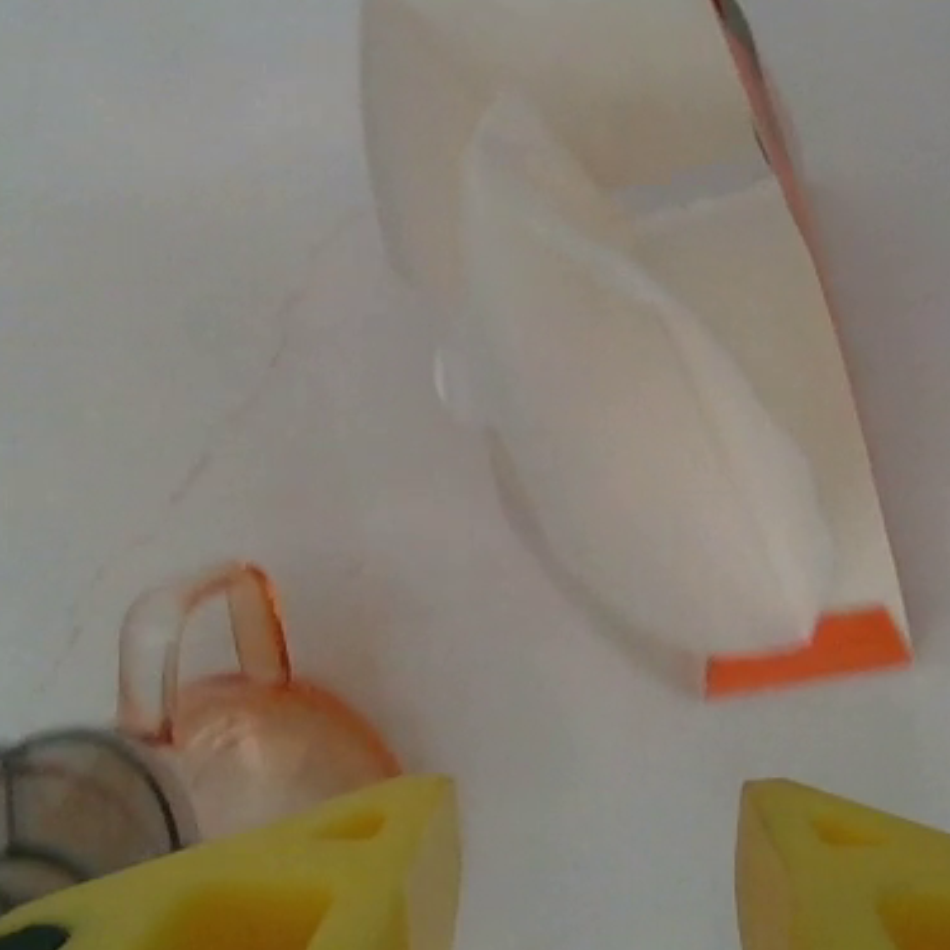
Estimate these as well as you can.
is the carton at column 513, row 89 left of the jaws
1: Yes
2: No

1: Yes

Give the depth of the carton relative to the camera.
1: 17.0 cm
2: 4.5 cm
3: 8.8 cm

1: 17.0 cm

